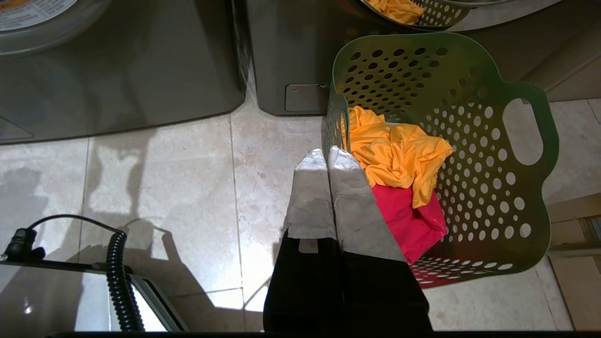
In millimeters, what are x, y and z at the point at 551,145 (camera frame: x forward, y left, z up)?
(414, -345, 33)

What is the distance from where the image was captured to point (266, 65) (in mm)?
589

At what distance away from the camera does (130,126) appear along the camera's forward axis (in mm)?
698

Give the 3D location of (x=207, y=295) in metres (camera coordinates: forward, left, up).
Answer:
(0.627, 0.198, -0.261)

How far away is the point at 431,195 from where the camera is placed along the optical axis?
64.1 centimetres

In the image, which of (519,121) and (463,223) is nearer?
(463,223)

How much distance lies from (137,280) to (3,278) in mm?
162

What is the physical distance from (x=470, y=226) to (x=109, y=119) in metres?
0.777

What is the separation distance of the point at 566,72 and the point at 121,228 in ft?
3.596

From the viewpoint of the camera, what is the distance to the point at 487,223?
1.728 ft

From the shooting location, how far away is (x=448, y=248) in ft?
2.010

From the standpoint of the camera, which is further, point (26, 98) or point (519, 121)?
point (519, 121)

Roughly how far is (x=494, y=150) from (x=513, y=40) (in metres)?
0.258

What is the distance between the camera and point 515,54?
64.1 cm

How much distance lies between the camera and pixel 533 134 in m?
0.824

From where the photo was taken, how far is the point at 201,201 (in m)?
0.690

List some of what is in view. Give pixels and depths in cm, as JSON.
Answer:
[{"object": "mustard-yellow garment", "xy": [399, 155], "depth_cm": 57.7}]
